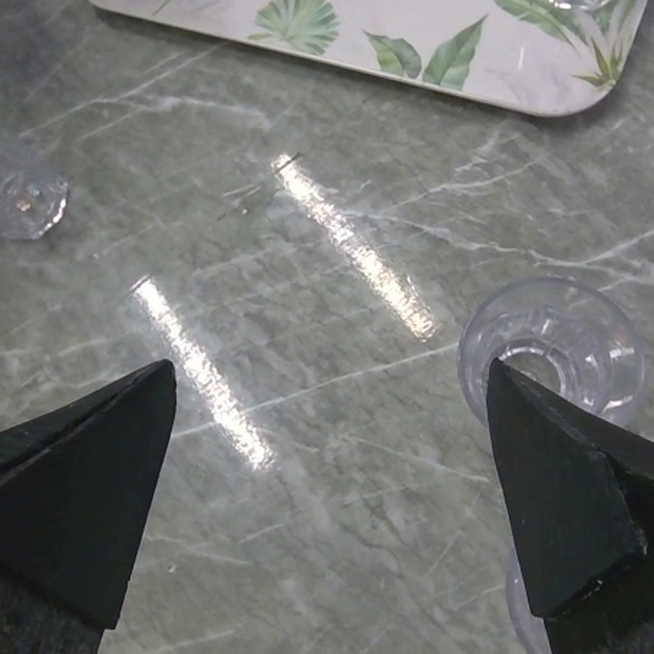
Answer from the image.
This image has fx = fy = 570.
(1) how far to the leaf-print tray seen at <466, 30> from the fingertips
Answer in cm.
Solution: roughly 35.0 cm
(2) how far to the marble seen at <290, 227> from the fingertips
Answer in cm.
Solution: roughly 26.5 cm
